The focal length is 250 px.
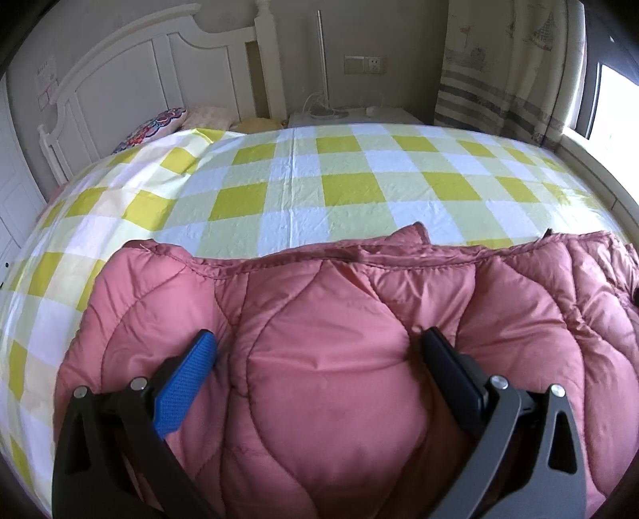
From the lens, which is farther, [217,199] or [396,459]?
[217,199]

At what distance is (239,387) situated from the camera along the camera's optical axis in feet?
0.31

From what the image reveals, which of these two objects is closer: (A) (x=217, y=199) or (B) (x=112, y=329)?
(B) (x=112, y=329)

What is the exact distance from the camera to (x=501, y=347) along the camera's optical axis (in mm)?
96

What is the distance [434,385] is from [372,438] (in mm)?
37

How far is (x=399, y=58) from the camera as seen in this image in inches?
31.78

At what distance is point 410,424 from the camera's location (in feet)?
0.27

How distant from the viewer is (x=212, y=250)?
0.678 ft

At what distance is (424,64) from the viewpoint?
2.680 ft

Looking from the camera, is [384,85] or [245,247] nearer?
[245,247]

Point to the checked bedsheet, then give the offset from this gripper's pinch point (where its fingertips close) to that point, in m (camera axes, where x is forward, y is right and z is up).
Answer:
(340, 188), offset (0.122, 0.022, 0.115)

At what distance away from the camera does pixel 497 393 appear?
5.7cm

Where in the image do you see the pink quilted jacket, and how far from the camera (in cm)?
(340, 319), 11.3 cm

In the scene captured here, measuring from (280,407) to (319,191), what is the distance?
21.2 centimetres

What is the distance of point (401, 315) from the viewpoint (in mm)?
118

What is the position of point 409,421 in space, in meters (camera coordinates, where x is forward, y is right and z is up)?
(0.083, 0.037, -0.065)

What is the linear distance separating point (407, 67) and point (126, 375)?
52.84 inches

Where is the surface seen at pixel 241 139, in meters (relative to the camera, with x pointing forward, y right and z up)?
(0.368, -0.132, 0.211)

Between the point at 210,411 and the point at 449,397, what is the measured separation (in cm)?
10.2
